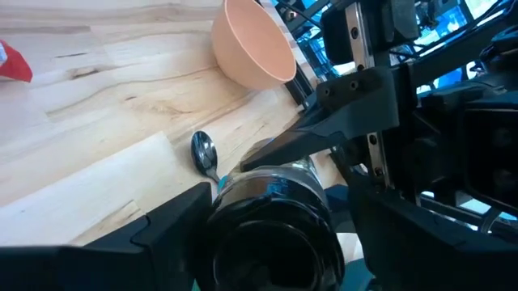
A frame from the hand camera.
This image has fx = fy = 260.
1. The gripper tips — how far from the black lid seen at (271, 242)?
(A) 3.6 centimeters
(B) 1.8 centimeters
A
